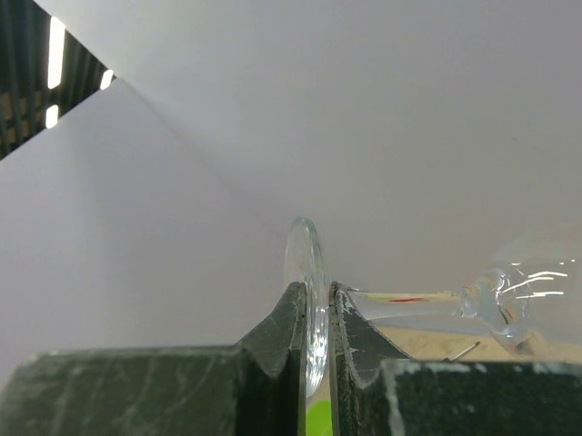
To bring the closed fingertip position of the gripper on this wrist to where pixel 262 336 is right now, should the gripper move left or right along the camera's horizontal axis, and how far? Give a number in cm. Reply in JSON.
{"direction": "left", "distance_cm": 1.7}

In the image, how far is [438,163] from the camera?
538mm

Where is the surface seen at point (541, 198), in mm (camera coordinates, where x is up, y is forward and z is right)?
(25, 481, 324)

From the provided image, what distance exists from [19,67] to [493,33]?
373.8 centimetres

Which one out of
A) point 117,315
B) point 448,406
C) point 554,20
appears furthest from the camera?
point 117,315

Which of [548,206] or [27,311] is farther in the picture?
[27,311]

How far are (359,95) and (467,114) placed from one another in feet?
0.485

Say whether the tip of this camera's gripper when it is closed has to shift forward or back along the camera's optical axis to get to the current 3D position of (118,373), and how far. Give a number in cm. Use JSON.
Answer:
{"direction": "back", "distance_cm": 11.4}

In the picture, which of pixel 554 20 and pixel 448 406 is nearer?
pixel 448 406

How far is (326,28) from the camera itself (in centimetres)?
48.4

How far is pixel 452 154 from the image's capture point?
51.1 centimetres

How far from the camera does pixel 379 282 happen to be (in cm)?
93.4

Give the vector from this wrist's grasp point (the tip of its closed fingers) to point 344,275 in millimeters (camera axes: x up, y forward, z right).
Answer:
(-123, 880, 130)

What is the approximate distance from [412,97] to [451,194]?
17.1cm

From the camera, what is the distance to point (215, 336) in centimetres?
98.5

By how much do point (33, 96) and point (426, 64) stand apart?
4.135m

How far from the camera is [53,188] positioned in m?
0.872

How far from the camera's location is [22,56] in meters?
3.101

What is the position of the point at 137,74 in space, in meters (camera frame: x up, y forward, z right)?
(0.311, 0.882, -0.328)

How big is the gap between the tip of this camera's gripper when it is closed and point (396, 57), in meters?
0.388

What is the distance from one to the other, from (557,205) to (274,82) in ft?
1.449

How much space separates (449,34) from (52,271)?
84.9 cm

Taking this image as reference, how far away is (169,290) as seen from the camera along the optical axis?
951 mm

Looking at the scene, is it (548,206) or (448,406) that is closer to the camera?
(448,406)

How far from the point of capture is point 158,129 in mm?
992

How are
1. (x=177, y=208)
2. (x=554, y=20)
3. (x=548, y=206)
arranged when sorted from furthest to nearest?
1. (x=177, y=208)
2. (x=548, y=206)
3. (x=554, y=20)

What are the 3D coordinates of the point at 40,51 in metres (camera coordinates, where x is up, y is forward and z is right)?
(1.285, 3.204, -1.921)
